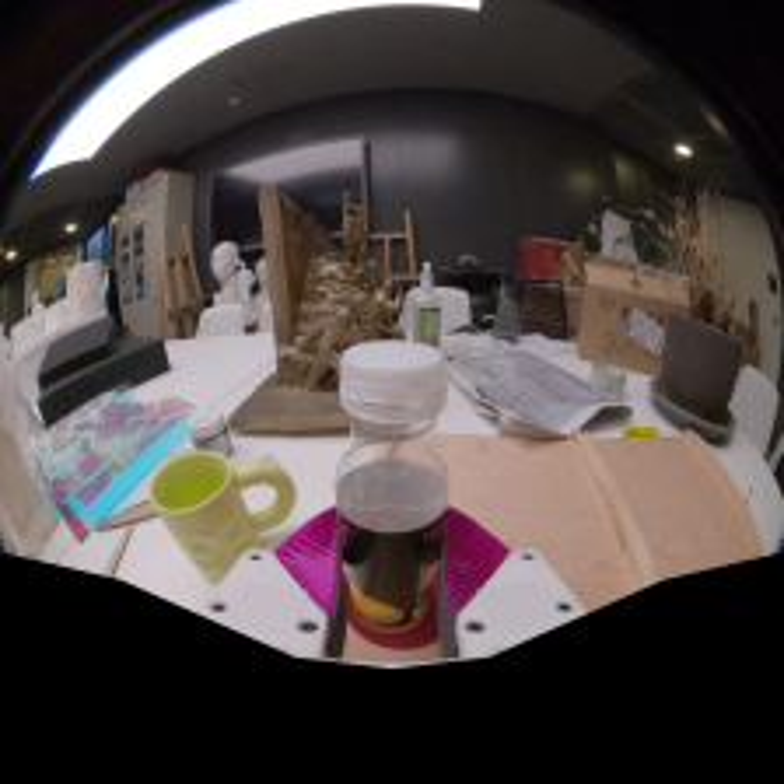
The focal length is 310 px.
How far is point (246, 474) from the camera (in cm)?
21.7
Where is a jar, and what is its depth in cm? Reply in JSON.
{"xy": [393, 491], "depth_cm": 9.7}
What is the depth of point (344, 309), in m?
0.440
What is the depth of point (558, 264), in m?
1.690
